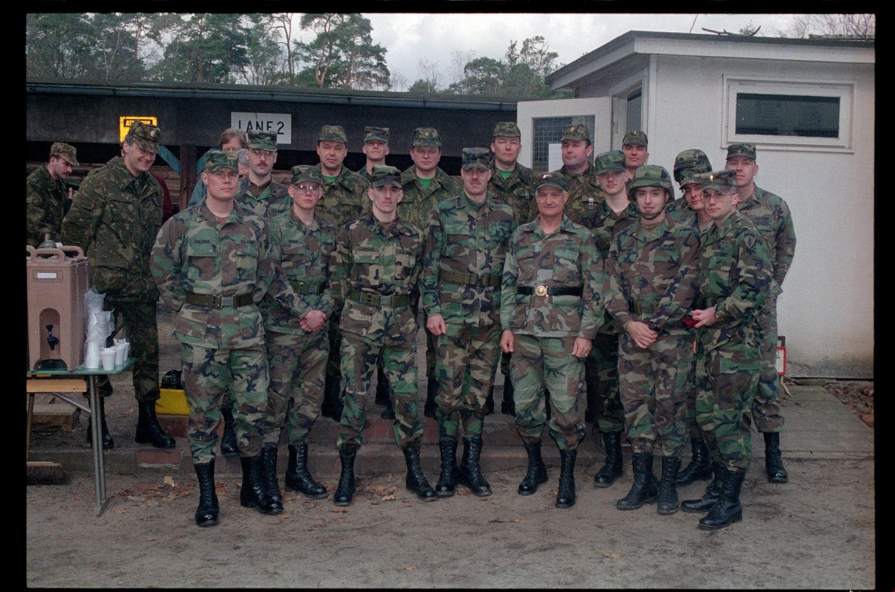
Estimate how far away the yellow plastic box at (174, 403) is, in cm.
612.9
